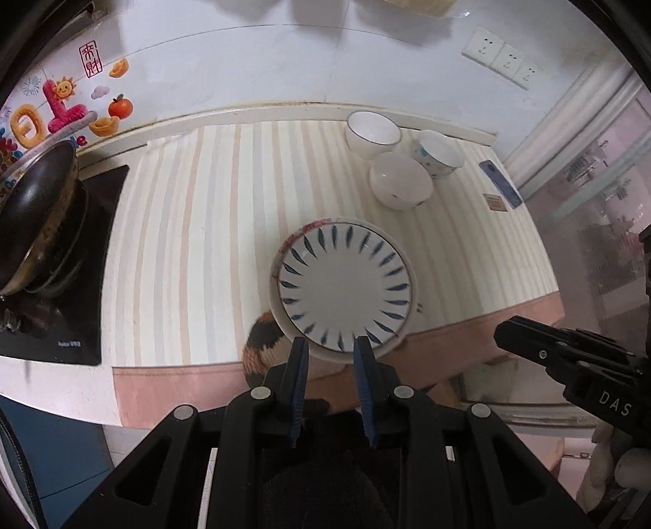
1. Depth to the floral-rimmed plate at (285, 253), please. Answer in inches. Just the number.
13.0
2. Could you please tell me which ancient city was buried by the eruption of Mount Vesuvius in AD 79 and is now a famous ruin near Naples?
Pompeii was buried by that eruption, as was nearby Herculaneum.
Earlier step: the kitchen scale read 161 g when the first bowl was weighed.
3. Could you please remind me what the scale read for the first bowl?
It read 161 g.
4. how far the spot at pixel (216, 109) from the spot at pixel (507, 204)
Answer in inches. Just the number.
28.7
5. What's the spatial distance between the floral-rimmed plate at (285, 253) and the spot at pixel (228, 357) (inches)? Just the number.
6.3
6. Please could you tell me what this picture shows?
It shows black gripper jaws in front of a kitchen counter holding tableware, with a pan on a cooktop at the left.
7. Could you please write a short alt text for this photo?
A robot gripper faces a kitchen counter set with plates and bowls on a striped cover.
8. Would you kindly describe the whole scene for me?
The view looks down on a kitchen counter with a pale striped cover, where a plate with blue dashes rests near a group of bowls. A dark pan sits on a black cooktop to the left, and colorful stickers decorate the white wall behind it. Black gripper parts reach in from the bottom and the right.
